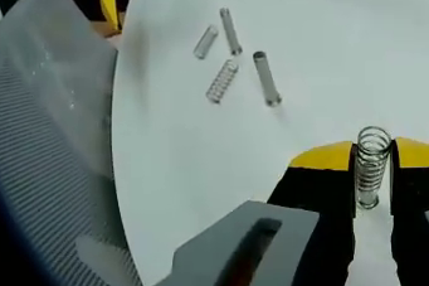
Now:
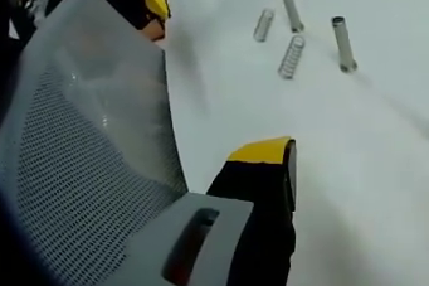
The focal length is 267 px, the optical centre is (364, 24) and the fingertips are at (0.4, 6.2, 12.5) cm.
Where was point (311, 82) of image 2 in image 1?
[235, 110]
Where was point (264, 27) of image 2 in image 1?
[206, 44]
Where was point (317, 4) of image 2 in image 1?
[261, 27]
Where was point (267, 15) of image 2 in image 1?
[212, 32]
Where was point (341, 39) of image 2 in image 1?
[263, 74]
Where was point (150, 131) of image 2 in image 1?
[93, 129]
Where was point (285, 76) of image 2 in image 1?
[212, 99]
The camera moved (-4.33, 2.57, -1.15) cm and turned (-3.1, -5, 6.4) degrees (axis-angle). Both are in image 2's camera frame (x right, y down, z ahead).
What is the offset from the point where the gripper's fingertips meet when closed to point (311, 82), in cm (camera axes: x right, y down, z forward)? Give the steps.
In image 1: (235, 110)
Lens distortion: too large to triangulate
Estimated depth ≈ 25.1 cm
Right of the camera ≈ -5.1 cm
Down from the camera ≈ 5.6 cm
From the fingertips = (right, down, depth) - fingertips = (-5.1, 5.6, 25.1) - (0.4, 6.2, 12.5) = (-5.5, -0.6, 12.6) cm
Between the fingers? no
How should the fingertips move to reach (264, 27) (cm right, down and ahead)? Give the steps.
In image 1: (206, 44)
Lens distortion: too large to triangulate
Estimated depth ≈ 32.7 cm
Right of the camera ≈ -12.8 cm
Down from the camera ≈ 0.3 cm
From the fingertips = (right, down, depth) - fingertips = (-12.8, 0.3, 32.7) - (0.4, 6.2, 12.5) = (-13.2, -5.9, 20.2) cm
Between the fingers? no
